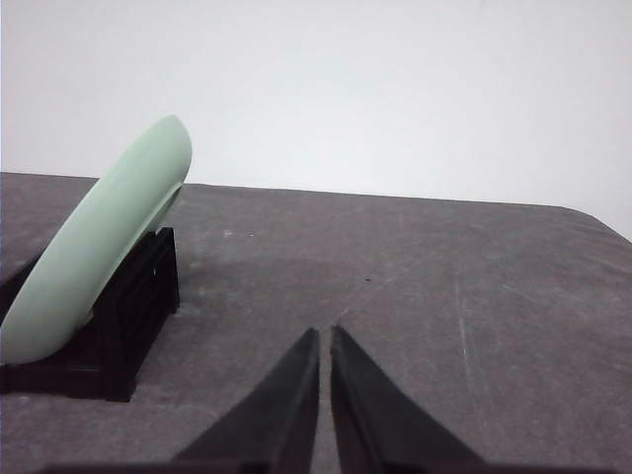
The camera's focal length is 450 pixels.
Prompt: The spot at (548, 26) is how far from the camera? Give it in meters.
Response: 0.639 meters

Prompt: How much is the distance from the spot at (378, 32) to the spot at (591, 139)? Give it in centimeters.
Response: 37.4 centimeters

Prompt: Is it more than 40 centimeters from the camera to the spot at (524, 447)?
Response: no

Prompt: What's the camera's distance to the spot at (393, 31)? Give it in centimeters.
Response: 64.3 centimeters

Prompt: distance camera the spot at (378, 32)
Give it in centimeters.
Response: 64.4 centimeters

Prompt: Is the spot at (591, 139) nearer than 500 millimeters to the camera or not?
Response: no

